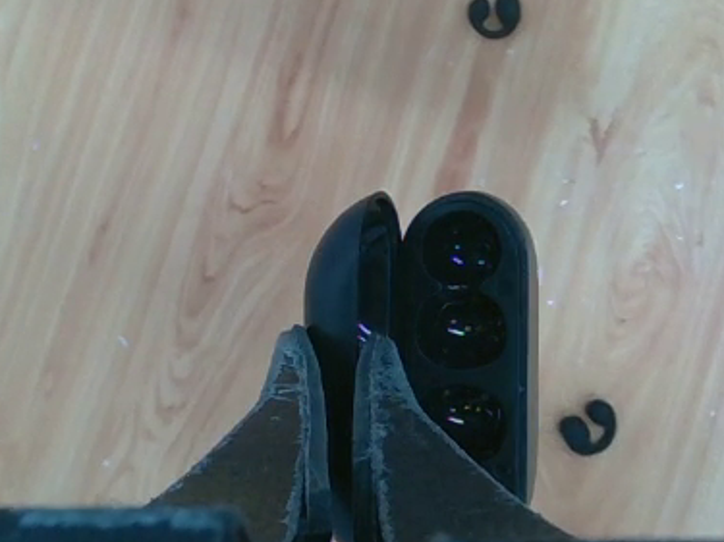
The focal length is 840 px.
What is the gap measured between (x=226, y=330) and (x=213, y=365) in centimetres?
1.9

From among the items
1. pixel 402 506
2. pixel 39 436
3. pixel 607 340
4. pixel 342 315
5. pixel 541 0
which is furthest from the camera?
pixel 39 436

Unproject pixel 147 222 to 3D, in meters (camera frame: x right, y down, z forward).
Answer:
(-0.117, -0.026, 0.453)

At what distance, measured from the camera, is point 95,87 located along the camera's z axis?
469 millimetres

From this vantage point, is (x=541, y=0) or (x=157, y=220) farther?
(x=157, y=220)

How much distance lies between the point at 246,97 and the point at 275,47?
0.031 metres

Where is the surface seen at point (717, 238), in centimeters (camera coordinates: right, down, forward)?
(16.6, -1.6, 39.2)

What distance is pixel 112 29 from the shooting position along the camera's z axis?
1.547 ft

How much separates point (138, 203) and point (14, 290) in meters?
0.087

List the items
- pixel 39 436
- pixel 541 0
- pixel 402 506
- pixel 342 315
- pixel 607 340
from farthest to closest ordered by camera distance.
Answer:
pixel 39 436 → pixel 541 0 → pixel 607 340 → pixel 342 315 → pixel 402 506

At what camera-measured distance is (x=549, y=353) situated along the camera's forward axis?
40.2cm

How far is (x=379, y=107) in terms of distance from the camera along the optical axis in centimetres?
43.4

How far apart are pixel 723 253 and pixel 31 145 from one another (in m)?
0.372

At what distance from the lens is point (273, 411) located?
10.8cm

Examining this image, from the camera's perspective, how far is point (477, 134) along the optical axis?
1.383 ft

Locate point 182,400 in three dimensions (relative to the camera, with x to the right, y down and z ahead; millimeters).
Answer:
(-94, 67, 436)

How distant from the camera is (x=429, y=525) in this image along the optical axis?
0.246ft

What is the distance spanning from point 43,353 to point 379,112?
225 millimetres

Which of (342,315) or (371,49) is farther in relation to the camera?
(371,49)

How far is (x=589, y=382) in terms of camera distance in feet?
1.300

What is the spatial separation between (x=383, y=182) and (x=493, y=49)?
0.289ft

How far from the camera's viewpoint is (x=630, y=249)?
0.400 m

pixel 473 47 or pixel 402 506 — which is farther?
pixel 473 47
